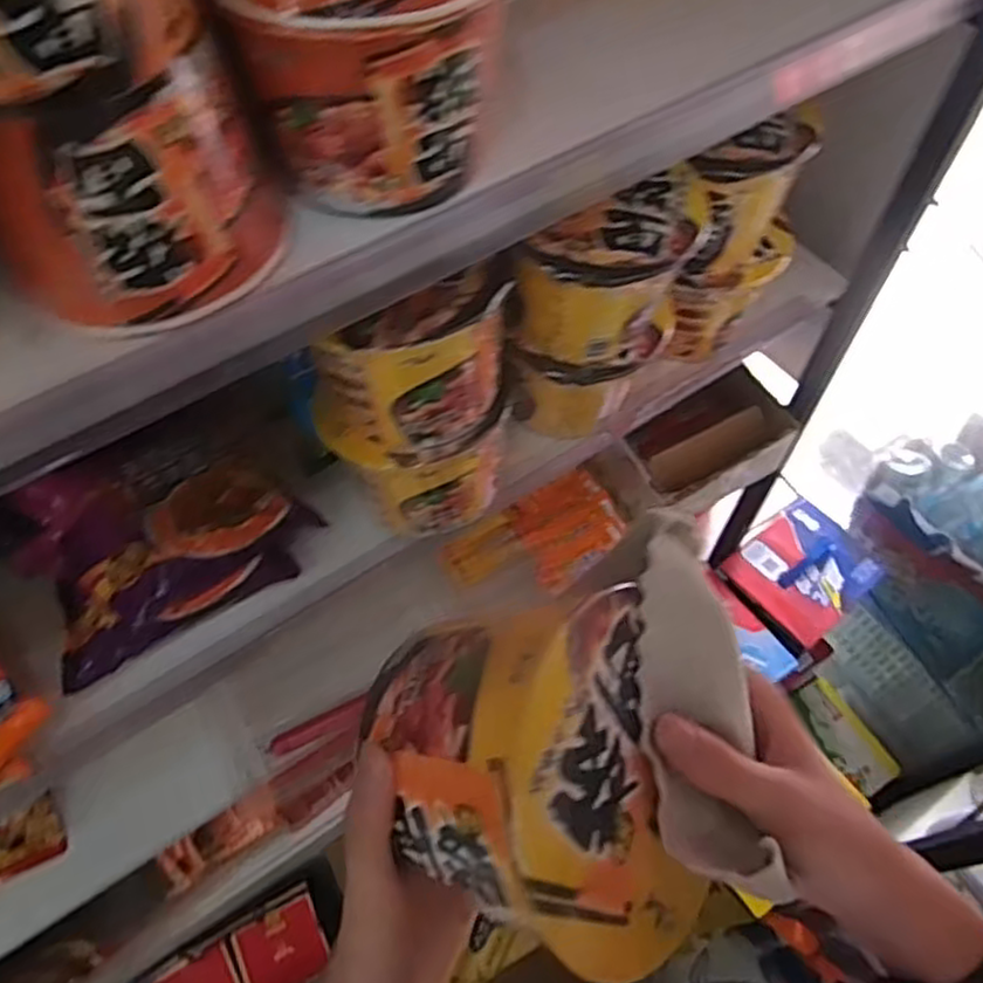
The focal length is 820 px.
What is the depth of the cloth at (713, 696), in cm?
33.6
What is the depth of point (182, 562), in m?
0.57
